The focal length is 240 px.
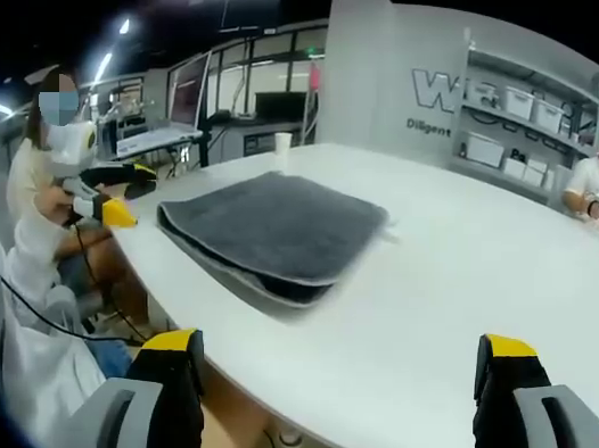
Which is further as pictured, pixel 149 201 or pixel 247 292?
pixel 149 201

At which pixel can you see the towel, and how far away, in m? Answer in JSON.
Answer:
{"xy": [275, 227], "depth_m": 0.399}

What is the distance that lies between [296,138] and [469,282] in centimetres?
298.6

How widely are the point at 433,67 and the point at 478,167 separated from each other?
1288 millimetres

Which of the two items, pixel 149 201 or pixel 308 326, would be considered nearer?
pixel 308 326

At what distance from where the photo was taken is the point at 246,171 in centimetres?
73.4

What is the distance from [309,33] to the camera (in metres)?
2.981

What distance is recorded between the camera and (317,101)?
8.666ft

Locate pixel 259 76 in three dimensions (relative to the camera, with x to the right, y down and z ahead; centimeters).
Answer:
(-82.9, -270.9, 382.8)

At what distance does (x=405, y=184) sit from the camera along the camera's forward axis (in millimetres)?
702

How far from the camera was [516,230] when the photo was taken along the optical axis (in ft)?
1.496

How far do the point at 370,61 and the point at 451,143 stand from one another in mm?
1422

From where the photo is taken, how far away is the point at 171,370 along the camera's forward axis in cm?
7.3

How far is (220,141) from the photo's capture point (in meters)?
2.350

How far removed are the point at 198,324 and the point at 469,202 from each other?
0.761 m

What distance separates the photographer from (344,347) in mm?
210

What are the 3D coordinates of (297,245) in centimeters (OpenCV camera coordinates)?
(-0.3, 3.1, 35.7)
